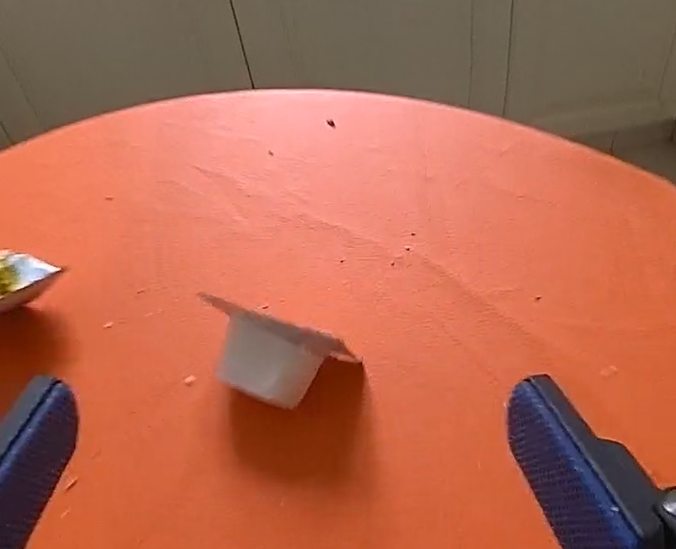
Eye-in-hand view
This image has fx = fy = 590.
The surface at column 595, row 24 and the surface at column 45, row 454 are 101 cm apart.
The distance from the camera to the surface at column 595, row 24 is 86 cm.
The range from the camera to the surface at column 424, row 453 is 17 cm.
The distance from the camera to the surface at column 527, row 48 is 88 cm.
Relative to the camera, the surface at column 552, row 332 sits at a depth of 18 cm.
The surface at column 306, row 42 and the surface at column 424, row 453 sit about 76 cm from each other.
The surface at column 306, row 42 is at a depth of 81 cm.
